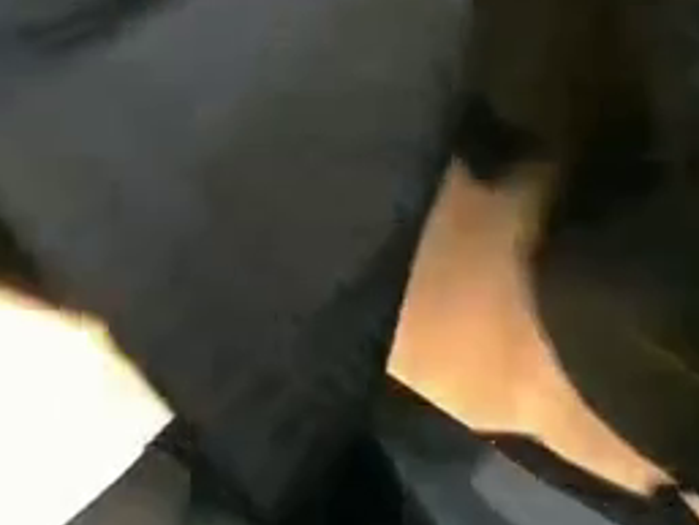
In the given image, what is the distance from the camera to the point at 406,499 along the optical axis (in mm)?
70

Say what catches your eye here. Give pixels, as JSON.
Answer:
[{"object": "black strap", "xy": [218, 153]}]

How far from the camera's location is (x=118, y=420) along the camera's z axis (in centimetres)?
19.1

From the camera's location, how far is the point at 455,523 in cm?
6.5

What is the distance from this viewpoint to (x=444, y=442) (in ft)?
0.269

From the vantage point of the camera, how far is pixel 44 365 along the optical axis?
0.191 meters

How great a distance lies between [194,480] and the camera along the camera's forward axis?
0.070m

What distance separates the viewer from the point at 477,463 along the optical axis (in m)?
0.077

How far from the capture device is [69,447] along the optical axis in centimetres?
18.6
